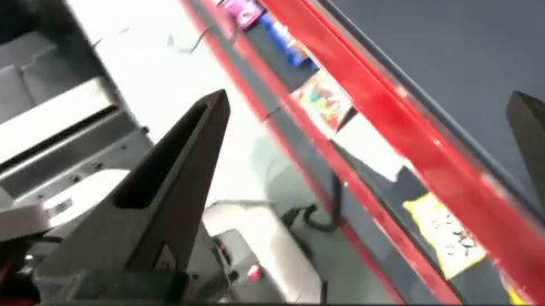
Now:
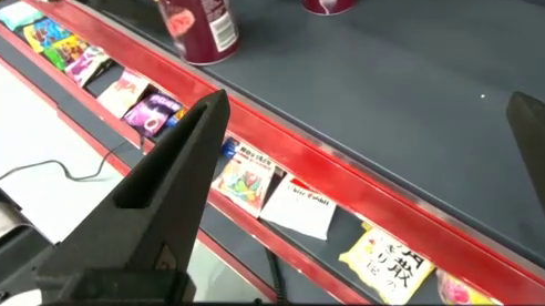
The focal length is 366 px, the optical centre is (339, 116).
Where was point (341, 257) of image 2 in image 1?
[406, 205]
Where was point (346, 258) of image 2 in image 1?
[410, 207]
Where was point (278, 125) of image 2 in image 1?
[381, 80]
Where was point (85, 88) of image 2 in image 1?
out of view
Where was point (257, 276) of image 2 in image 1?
[318, 183]
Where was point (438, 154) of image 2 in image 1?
out of view
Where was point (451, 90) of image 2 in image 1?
out of view
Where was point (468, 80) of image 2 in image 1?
out of view
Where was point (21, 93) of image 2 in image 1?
out of view
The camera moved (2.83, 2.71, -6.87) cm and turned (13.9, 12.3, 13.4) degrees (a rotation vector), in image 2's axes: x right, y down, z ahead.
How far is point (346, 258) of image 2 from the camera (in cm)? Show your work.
Same point in image 1: (410, 207)
Lens distortion: small
Without the rotation = (410, 207) rotated by (-13.9, -12.3, -13.4) degrees = (365, 293)
Disparity in y = 293 - 258 = 35 px
Pixels from centre = 293 - 116 = 177 px
Depth = (focal length · move down - pixels from centre · move ahead) / disparity = (366 · 2.71 - 177 · (-6.87)) / 35 = (991.86 - (-1215.99)) / 35 = 2207.85 / 35 = 63.1 cm
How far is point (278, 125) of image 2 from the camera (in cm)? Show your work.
Same point in image 1: (381, 80)
Lens distortion: small
Without the rotation = (381, 80) rotated by (-13.9, -12.3, -13.4) degrees = (303, 169)
Disparity in y = 169 - 125 = 44 px
Pixels from centre = 169 - 116 = 53 px
Depth = (focal length · move down - pixels from centre · move ahead) / disparity = (366 · 2.71 - 53 · (-6.87)) / 44 = (991.86 - (-364.11)) / 44 = 1355.97 / 44 = 30.8 cm
